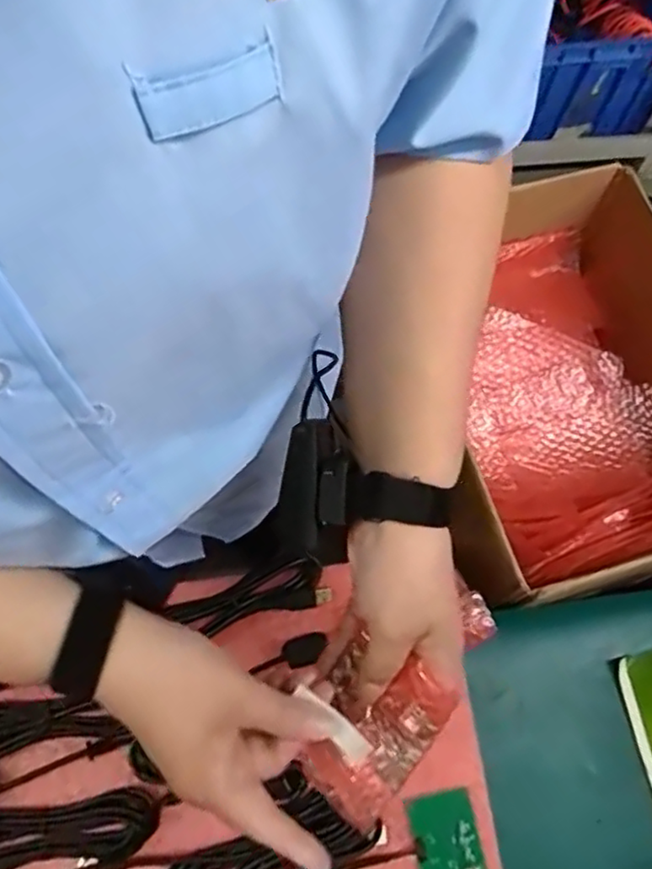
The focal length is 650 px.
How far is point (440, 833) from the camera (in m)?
0.450
